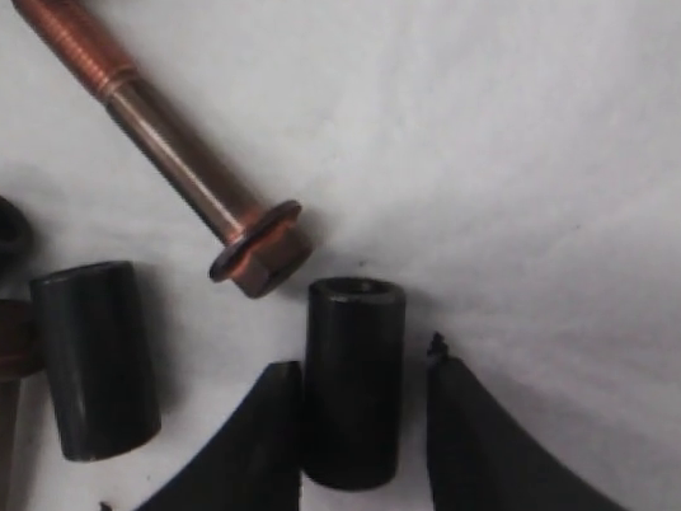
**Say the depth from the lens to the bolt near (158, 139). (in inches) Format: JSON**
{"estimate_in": 4.4}

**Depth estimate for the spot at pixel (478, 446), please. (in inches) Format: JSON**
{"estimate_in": 3.4}

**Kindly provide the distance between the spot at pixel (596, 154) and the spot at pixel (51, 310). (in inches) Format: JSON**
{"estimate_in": 3.9}

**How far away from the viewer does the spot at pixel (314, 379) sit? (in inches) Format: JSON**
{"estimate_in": 4.2}

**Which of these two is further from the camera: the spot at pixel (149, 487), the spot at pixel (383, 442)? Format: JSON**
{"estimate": "spot at pixel (149, 487)"}

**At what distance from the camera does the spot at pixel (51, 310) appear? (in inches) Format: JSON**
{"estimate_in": 4.4}

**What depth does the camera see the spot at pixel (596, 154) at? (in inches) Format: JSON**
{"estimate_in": 4.3}

